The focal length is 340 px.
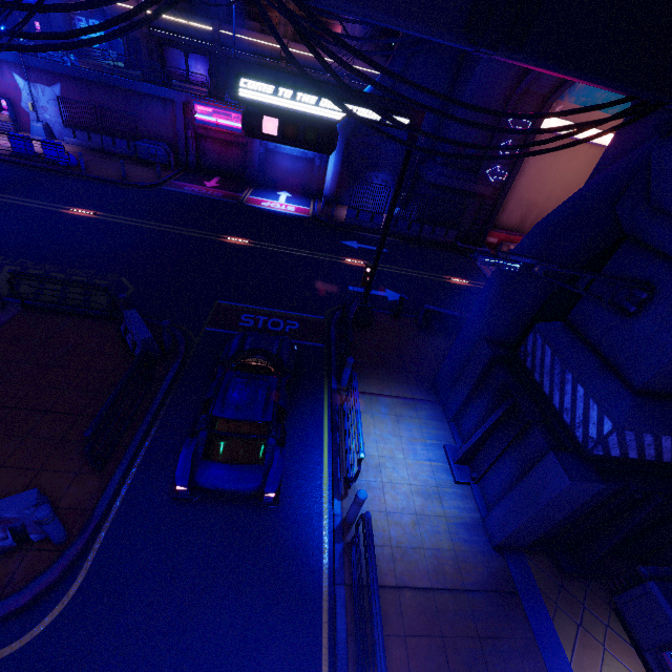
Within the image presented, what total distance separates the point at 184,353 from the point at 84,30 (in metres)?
7.37

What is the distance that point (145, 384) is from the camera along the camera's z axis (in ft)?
29.3

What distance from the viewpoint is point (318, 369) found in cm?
1106

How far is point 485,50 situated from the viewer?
253 inches

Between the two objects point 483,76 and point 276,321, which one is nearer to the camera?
point 276,321

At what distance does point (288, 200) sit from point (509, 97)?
15.0 meters

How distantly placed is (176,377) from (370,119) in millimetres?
9066

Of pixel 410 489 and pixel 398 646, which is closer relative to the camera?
pixel 398 646

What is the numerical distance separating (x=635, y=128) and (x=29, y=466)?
632 inches

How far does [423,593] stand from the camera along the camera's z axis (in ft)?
21.1

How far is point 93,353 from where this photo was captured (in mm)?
9414

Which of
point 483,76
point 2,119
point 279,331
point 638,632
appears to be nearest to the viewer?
point 638,632

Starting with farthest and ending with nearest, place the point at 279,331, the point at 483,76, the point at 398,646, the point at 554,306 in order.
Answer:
the point at 483,76 > the point at 279,331 > the point at 554,306 > the point at 398,646

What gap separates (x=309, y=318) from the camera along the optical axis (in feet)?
43.4

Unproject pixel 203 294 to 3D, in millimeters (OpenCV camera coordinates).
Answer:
(-5167, -1613, 13070)

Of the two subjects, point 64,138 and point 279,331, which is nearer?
point 279,331

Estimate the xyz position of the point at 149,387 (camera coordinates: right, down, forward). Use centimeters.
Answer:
(-489, 136, 882)

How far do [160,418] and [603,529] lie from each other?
10.3m

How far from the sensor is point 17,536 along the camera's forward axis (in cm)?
571

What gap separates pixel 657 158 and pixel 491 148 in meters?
3.28

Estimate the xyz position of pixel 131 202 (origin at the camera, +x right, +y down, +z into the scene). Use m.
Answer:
(-11.34, -7.43, 18.66)

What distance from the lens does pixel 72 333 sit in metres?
9.84

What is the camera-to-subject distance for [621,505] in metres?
6.43
